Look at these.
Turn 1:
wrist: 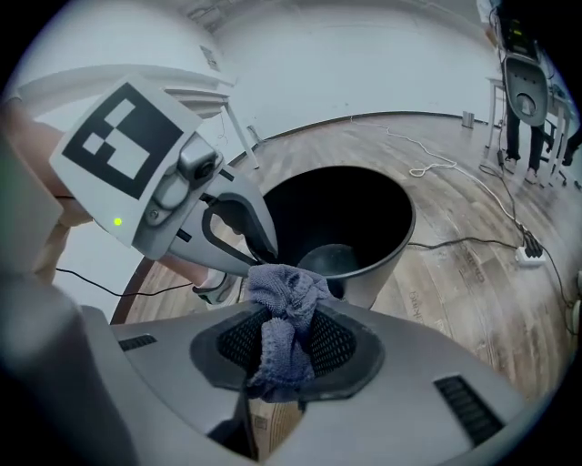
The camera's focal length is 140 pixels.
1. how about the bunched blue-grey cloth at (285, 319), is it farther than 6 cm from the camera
yes
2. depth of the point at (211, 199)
11.3 cm or so.
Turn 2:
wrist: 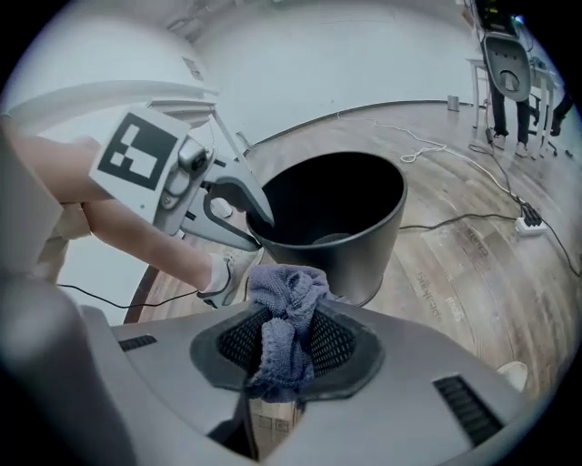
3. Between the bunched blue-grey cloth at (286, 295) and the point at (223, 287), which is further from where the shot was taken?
That would be the point at (223, 287).
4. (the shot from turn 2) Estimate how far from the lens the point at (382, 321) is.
5.4 cm or so.
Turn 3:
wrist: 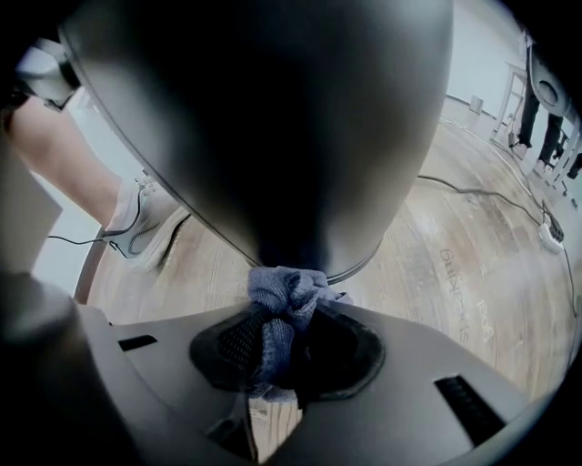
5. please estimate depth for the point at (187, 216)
Looks like 28.0 cm.
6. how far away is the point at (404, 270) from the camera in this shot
I'd say 12.8 cm.
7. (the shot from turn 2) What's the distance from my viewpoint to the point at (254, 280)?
It's 10.2 cm away.
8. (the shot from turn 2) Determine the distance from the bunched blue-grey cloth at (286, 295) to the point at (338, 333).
About 4.5 cm, straight-line.
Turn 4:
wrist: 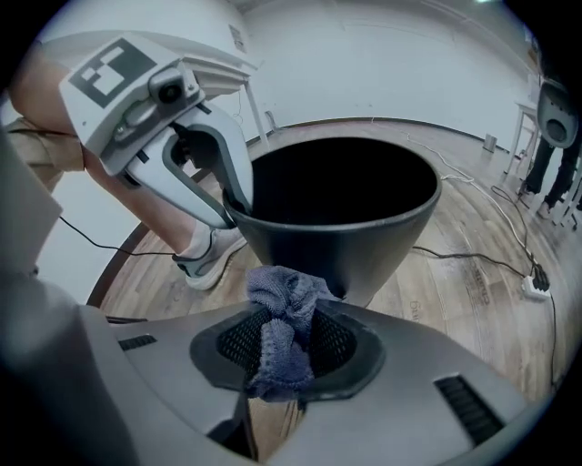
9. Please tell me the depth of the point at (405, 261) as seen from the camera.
27.1 cm or so.
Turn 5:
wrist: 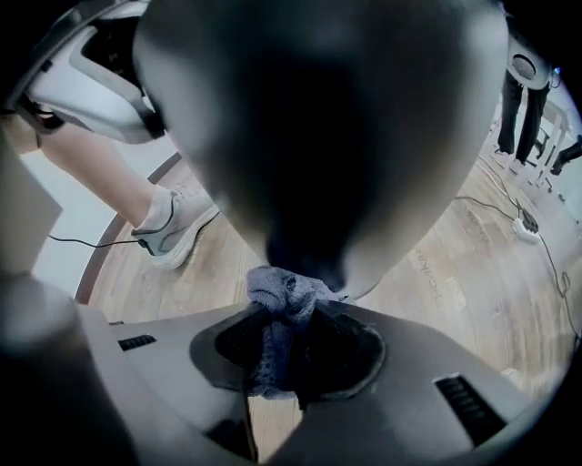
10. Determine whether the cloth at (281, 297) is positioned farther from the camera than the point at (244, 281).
no
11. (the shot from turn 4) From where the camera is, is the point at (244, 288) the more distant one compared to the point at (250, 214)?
yes
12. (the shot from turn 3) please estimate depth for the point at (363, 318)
Roughly 6.1 cm.
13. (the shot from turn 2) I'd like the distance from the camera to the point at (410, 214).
Its depth is about 35.4 cm.
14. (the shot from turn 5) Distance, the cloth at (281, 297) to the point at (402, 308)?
Looks like 18.8 cm.
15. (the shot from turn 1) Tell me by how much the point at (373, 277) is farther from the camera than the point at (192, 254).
My estimate is 2.3 cm.
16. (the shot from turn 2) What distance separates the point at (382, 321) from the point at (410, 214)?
The distance is about 46.5 cm.
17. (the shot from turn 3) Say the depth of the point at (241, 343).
6.1 cm or so.
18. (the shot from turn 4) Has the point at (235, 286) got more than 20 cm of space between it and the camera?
yes
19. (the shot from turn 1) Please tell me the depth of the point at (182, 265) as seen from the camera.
It's about 26.4 cm away.
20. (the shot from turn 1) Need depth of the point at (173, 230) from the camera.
Maybe 8.6 cm.
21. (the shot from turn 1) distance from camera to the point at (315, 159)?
Estimated at 103.0 cm.
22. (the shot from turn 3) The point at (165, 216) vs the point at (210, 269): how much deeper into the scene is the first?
The point at (165, 216) sits 2.9 cm further back.
